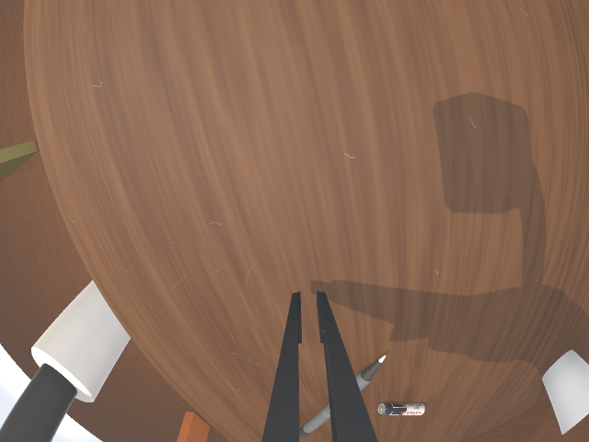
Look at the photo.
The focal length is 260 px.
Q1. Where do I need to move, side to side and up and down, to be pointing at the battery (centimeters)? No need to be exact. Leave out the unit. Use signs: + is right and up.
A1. 8, -13

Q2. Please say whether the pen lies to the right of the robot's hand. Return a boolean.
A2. true

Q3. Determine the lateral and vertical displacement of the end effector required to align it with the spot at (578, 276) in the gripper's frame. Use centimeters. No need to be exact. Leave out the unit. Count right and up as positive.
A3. 23, -2

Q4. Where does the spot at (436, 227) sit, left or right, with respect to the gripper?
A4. right

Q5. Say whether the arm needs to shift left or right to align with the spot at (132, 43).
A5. left

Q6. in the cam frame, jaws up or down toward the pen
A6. down

